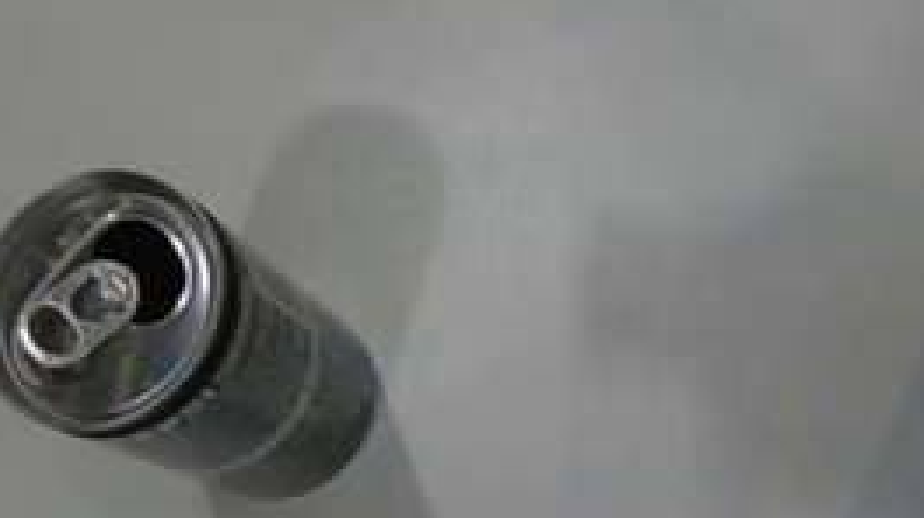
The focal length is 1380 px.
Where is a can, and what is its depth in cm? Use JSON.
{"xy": [169, 330], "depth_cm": 26.4}
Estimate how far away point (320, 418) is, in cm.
32.2
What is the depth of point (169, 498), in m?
0.363
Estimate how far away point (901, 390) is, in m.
0.333
